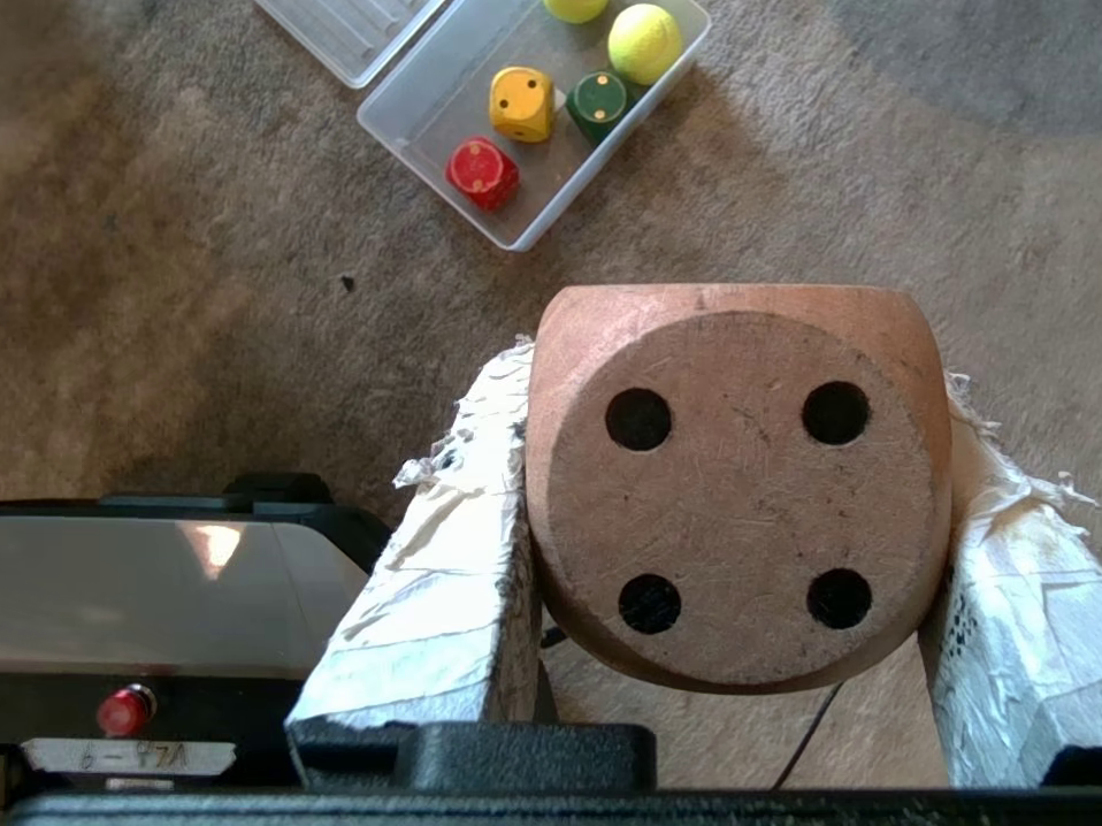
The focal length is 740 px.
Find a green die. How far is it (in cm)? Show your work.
Location: (599, 102)
Endpoints: (576, 125), (620, 81)
Span in the image = √((620 − 576)² + (125 − 81)²) = 62 px
Real span ≈ 5.3 cm
Depth = focal length × real span ÷ span in the image = 740 × 5.3 ÷ 62 = 63.3 cm
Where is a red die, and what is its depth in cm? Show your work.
Location: (482, 171)
Endpoints: (456, 150), (510, 197)
Span in the image = √((510 − 456)² + (197 − 150)²) = 72 px
Real span ≈ 5.8 cm
Depth = focal length × real span ÷ span in the image = 740 × 5.8 ÷ 72 = 59.6 cm
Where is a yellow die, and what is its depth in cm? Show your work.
Location: (522, 105)
Endpoints: (521, 67), (521, 140)
Span in the image = 140 − 67 = 73 px
Real span ≈ 6.0 cm
Depth = focal length × real span ÷ span in the image = 740 × 6.0 ÷ 73 = 60.8 cm
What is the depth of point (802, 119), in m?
0.688
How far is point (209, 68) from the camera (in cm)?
68.2
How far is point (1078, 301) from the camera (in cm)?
69.9
